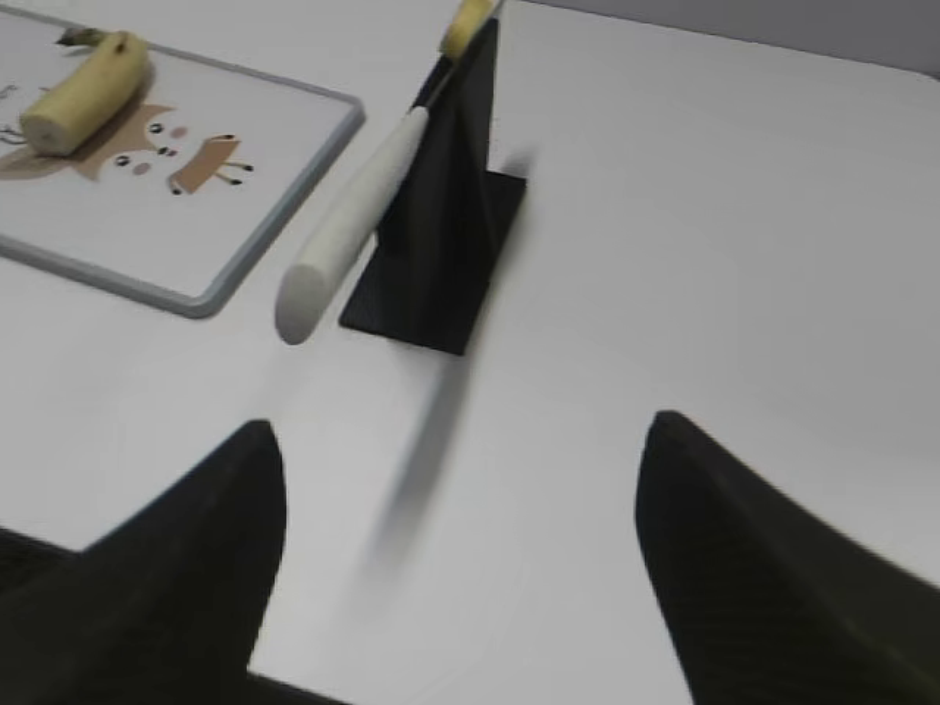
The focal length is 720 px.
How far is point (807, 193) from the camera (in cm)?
52.3
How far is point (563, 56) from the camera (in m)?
0.610
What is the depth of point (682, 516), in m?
0.105
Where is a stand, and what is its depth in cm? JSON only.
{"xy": [442, 221], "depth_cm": 41.5}
